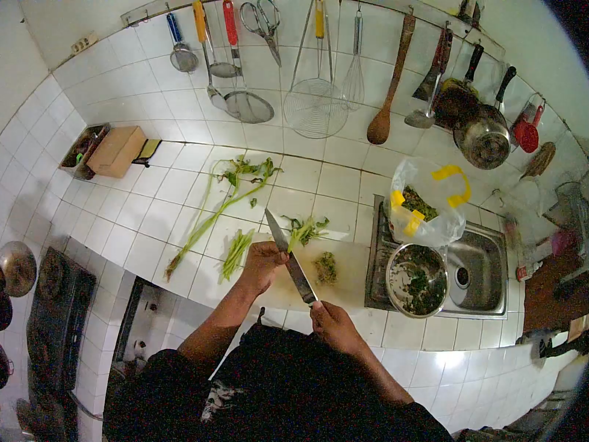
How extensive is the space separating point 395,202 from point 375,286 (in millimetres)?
291

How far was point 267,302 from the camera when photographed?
642 millimetres

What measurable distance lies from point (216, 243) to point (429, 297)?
0.72 m

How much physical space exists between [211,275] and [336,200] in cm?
49.1

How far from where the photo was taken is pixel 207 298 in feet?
2.06

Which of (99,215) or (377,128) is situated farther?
(99,215)

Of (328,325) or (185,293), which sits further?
(185,293)

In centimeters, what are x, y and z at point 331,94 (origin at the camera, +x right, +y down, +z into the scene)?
(11.1, -34.6, 55.2)

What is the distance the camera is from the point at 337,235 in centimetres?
72.8

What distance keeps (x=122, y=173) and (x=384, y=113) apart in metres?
1.10

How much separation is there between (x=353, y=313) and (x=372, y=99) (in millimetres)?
616

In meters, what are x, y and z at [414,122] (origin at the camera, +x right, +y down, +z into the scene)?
(0.329, -0.257, 0.507)

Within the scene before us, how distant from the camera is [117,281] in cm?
80.8

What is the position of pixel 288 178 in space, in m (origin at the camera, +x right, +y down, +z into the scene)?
(-0.022, -0.158, 0.829)

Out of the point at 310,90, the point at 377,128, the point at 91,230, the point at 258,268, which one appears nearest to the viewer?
the point at 258,268

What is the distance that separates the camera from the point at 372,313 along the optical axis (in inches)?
24.39

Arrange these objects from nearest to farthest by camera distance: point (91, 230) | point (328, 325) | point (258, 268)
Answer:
point (328, 325), point (258, 268), point (91, 230)

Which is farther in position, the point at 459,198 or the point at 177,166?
the point at 177,166

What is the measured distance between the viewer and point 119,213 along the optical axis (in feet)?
2.44

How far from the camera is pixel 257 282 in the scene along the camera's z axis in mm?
426

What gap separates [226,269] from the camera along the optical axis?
0.67m

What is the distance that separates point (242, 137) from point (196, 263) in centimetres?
52.5

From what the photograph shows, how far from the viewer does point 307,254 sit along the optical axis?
0.68m
